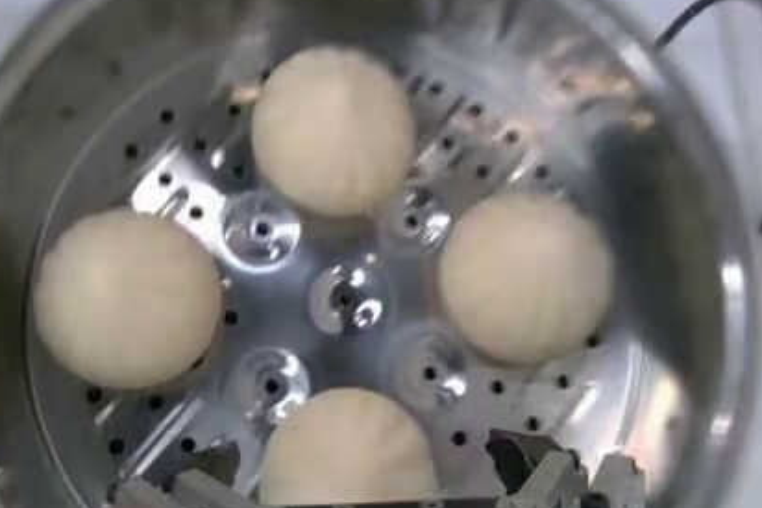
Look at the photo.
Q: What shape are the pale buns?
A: They are round.
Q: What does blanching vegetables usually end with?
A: A dip in ice water.
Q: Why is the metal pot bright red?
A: It isn't red; it's silver.
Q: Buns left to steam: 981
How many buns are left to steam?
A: There are 981 buns left to steam.
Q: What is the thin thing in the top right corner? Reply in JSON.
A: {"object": "black cable"}
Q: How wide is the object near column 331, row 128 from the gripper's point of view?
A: 2.8 in
